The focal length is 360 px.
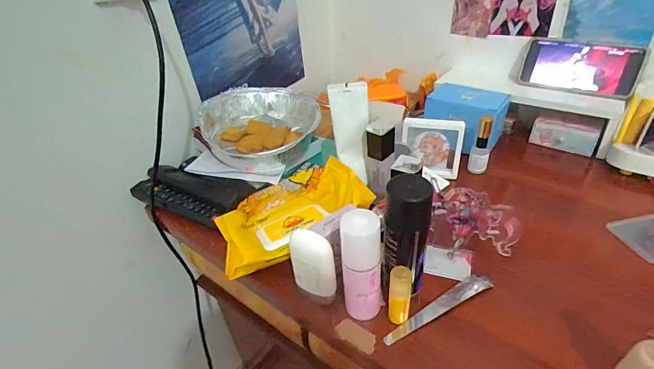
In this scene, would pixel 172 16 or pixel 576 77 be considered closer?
pixel 172 16

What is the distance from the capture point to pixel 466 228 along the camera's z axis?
0.398m

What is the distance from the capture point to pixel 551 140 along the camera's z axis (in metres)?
0.614

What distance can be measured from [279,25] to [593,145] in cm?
59.7

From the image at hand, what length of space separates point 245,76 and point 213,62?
7.9cm

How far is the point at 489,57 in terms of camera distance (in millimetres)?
693

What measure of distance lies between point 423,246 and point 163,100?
368 millimetres

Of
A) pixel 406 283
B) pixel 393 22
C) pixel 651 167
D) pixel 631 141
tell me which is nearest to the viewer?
pixel 406 283

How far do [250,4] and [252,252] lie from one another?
46.4cm

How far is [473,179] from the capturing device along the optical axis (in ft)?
1.917

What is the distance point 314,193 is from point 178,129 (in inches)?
10.95

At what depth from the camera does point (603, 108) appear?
1.955 ft

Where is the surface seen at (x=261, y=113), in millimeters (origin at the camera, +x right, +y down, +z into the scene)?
(-117, -127, 647)

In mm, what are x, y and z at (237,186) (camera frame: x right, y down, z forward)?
(-131, 3, 530)

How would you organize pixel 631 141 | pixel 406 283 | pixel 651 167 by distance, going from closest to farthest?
pixel 406 283
pixel 651 167
pixel 631 141

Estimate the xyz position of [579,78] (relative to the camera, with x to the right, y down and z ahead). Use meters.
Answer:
(0.419, -0.176, 0.602)

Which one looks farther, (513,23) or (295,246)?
(513,23)

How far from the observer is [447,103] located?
586 mm

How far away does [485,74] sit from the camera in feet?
2.317

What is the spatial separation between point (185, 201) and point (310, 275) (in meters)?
0.265

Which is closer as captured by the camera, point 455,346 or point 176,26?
point 455,346

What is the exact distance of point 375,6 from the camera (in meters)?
0.839

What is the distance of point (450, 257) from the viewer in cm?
43.1
